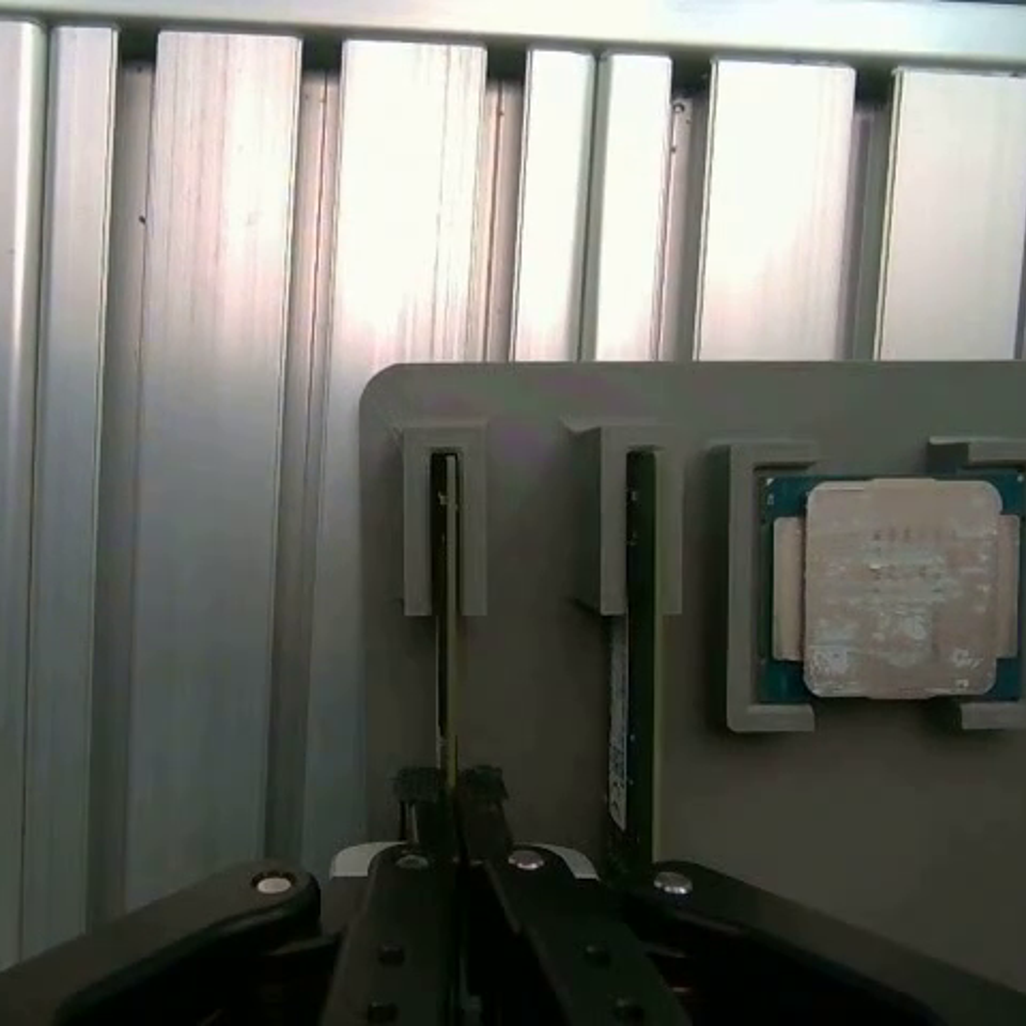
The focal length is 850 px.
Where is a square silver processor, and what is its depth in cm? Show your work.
Pixel: (903, 550)
Edges: (907, 698), (910, 480)
Apparent size = √((910 − 907)² + (698 − 480)²) = 218 px
True size ≈ 4.3 cm
Distance = focal length × true size ÷ apparent size = 850 × 4.3 ÷ 218 = 16.8 cm
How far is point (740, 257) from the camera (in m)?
0.182
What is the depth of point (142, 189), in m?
0.183
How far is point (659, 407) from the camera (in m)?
0.176
